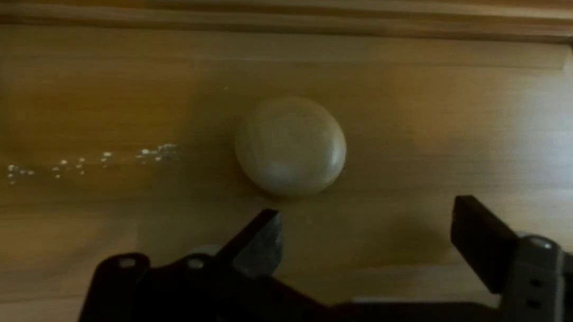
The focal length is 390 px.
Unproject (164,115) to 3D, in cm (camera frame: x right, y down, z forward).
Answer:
(-5.5, -2.1, 17.4)

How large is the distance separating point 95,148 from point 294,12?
0.120 meters

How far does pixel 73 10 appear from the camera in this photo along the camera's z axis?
0.623 ft

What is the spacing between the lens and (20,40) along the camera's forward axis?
0.599 ft

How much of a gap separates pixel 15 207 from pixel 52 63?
6.9 centimetres

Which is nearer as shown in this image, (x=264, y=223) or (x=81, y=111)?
(x=264, y=223)

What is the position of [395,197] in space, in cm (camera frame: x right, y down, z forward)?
(4.9, 1.6, 17.3)

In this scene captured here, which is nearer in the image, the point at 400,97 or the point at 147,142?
the point at 147,142

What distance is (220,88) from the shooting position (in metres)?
0.185

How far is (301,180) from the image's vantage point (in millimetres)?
154

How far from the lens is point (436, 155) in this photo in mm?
186

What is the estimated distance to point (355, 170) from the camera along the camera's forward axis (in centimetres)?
17.6

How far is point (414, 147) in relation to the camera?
0.610 ft

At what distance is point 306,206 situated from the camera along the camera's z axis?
0.165m

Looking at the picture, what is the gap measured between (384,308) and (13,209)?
0.456ft

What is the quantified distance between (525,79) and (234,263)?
0.639ft

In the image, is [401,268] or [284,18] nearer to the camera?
[401,268]

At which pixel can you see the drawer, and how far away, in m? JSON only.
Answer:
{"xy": [425, 122], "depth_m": 0.194}
